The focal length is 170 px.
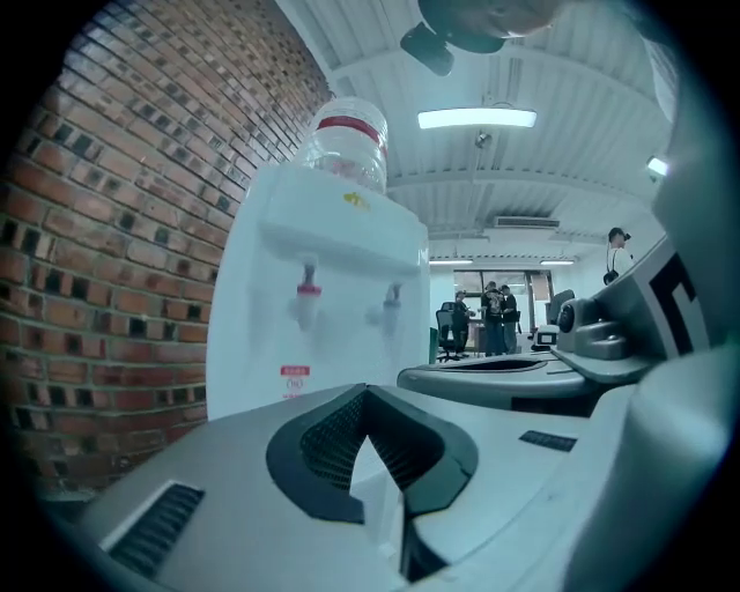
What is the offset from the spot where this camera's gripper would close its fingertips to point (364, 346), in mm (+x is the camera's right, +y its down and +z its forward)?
(-16, 22, 126)

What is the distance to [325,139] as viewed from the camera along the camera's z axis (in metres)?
0.286

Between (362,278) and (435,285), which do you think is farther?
(435,285)

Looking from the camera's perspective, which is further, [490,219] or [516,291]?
[516,291]

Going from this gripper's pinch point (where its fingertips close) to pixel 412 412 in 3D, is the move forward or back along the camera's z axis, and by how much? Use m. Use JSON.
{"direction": "back", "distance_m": 0.041}

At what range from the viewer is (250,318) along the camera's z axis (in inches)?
6.27

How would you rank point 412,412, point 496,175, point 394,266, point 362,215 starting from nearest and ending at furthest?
point 412,412, point 362,215, point 394,266, point 496,175

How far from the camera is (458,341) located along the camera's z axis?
118.24 inches

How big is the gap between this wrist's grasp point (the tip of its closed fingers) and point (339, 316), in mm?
126

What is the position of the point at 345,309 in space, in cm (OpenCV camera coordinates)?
(-3.4, 2.3, 22.9)

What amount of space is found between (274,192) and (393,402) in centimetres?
22.6

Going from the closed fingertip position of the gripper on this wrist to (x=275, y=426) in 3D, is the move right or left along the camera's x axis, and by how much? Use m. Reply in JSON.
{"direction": "left", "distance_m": 0.046}

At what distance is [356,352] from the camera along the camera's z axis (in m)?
0.229

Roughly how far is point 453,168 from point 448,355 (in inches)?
125.89

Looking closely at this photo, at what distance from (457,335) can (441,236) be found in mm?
2106

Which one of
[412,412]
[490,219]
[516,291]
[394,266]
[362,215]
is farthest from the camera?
[516,291]

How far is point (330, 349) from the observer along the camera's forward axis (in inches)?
8.28

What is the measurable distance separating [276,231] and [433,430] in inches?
8.16

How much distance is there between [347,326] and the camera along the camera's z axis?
227mm

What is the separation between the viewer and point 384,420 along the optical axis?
0.258 feet

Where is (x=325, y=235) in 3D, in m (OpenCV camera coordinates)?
(-0.053, -0.067, 0.195)

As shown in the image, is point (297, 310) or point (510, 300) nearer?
point (297, 310)

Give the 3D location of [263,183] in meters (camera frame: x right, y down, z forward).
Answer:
(-0.123, -0.125, 0.162)

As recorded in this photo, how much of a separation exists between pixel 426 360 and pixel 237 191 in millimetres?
739

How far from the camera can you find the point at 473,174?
194.3 centimetres

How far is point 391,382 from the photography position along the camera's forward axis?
9.78 inches

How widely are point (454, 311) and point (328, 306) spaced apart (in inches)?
125.19
